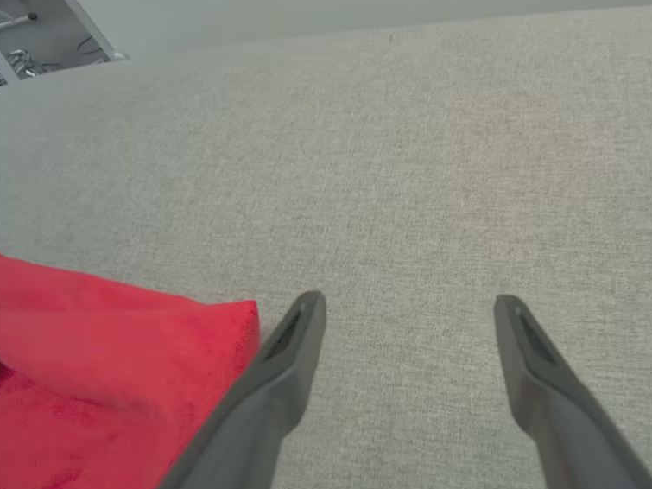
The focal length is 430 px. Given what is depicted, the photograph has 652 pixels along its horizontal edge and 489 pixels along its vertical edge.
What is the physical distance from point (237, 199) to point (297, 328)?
8.28 inches

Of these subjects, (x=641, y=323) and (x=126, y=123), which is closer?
(x=641, y=323)

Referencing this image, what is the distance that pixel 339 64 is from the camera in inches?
14.63

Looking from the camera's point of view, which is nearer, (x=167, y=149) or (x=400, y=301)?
(x=400, y=301)

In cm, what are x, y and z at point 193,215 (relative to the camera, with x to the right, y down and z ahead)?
(-8.6, -1.9, 29.8)

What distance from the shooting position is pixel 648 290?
0.17 m

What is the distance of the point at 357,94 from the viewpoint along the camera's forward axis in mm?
329

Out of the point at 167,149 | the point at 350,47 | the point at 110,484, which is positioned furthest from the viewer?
the point at 350,47

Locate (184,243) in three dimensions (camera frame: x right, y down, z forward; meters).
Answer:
(-0.088, -0.001, 0.287)

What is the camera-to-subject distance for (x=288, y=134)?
322mm

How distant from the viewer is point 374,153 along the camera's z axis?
0.28m

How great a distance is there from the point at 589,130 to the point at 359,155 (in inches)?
5.64

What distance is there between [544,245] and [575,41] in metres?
0.20

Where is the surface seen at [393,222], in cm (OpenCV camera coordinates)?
(3.9, -1.3, 24.2)

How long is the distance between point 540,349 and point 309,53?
38.2 cm

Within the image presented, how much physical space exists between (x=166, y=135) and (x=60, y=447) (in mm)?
244

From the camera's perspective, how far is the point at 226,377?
18.9cm

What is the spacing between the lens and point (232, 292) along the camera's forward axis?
251mm

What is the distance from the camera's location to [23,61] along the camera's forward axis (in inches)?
64.56

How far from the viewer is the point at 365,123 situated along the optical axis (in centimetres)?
30.3

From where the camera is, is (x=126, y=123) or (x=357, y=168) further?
(x=126, y=123)

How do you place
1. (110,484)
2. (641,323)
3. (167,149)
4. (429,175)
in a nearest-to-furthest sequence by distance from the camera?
1. (641,323)
2. (110,484)
3. (429,175)
4. (167,149)

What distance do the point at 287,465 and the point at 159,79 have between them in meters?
0.40
